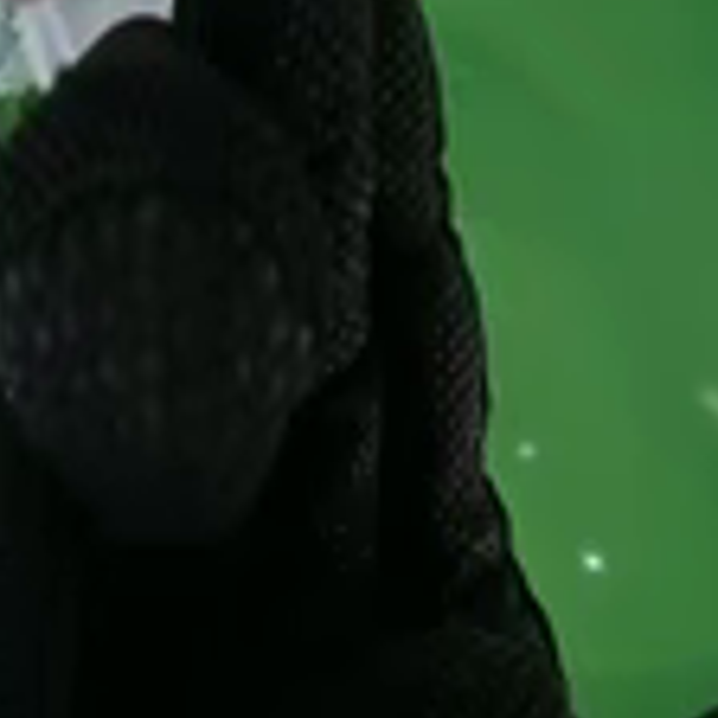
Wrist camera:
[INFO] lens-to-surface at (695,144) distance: 114.3 cm
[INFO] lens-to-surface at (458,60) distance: 113.0 cm
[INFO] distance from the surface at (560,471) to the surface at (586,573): 10.1 cm
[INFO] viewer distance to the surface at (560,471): 119.9 cm
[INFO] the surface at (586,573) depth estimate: 122.5 cm
